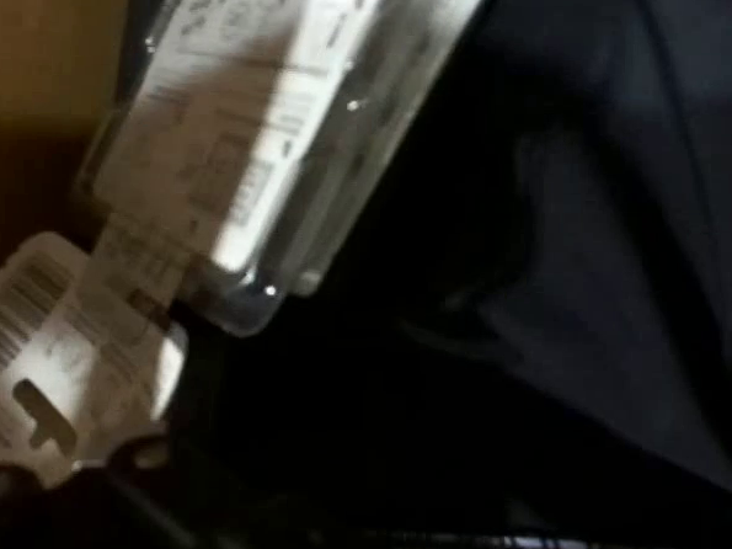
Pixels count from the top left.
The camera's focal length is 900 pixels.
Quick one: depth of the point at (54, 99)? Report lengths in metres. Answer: The depth is 0.245 metres.
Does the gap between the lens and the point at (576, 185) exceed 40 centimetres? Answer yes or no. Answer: no
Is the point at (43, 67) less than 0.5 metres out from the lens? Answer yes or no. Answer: yes
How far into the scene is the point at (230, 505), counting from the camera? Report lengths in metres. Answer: Depth: 0.103 metres.
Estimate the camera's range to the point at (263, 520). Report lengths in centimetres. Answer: That's 9.5 centimetres.
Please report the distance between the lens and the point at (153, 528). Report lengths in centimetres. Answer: 10.2 centimetres, roughly.
